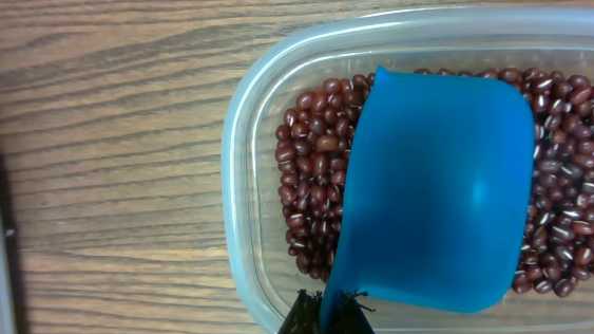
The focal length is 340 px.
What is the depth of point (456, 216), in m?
0.112
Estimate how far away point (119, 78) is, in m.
0.181
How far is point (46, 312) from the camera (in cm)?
20.2
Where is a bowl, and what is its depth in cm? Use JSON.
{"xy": [540, 331], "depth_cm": 19.0}
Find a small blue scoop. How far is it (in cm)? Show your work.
Position in the image: (437, 190)
Edges: (415, 305), (458, 77)
Span in the image = √((458 - 415)² + (305 - 77)²) = 232 px
Actual span ≈ 8.4 cm
Distance = focal length · actual span / span in the image = 340 · 8.4 / 232 = 12.3 cm
